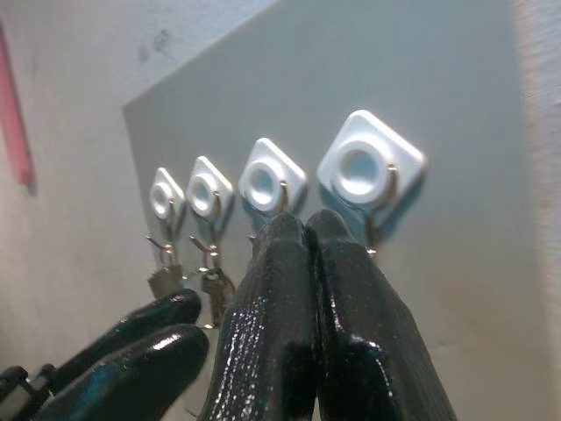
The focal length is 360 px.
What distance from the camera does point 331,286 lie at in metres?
0.07

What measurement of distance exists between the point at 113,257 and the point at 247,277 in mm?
400

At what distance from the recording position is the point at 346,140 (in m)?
0.16

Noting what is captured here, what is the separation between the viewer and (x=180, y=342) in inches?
5.17

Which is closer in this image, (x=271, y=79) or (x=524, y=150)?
(x=524, y=150)

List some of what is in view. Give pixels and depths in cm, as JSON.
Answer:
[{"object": "hook", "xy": [370, 167], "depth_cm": 15.2}]

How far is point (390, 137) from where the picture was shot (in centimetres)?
14.5

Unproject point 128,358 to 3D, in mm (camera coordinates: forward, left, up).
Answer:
(122, 53, -53)

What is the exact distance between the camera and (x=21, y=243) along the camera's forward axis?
2.520ft

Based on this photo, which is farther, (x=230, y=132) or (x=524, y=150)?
(x=230, y=132)

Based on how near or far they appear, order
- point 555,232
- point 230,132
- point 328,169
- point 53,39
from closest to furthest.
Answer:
1. point 555,232
2. point 328,169
3. point 230,132
4. point 53,39

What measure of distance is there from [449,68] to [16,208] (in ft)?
2.84

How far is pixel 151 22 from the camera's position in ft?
0.88

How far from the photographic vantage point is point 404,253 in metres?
0.15

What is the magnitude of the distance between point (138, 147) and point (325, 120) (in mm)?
208

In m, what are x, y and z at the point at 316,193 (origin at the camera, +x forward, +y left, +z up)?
(0.183, -0.019, 0.006)

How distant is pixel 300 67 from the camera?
0.17 m

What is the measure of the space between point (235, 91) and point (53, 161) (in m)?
0.42
